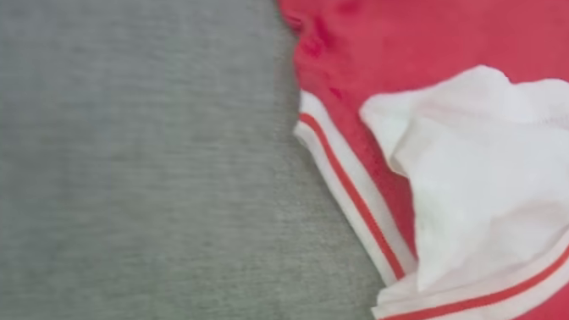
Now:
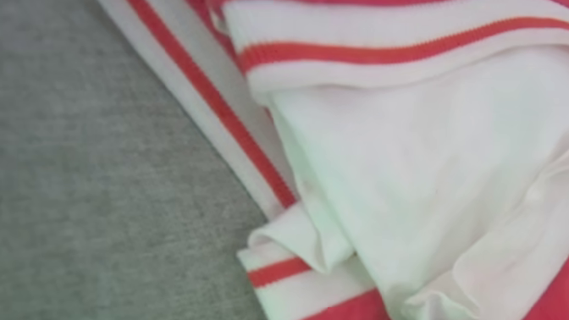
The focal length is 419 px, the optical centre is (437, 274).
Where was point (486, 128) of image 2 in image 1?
[537, 216]
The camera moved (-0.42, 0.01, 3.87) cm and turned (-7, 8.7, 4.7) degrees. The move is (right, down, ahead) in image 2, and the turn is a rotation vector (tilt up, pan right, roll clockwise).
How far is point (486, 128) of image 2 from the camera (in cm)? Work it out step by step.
Match in image 1: (537, 216)
Lens distortion: small
With the camera's turn undone = (537, 216) rotated by (7, -8.7, -4.7) degrees = (466, 159)
Disparity in y = 159 - 128 = 31 px
Pixels from centre = 159 - 274 = -115 px
Depth = (focal length * move down - pixels from centre * move ahead) / disparity = (419 * 0.01 - (-115) * 3.87) / 31 = (4.19 - (-445.05)) / 31 = 449.24 / 31 = 14.5 cm
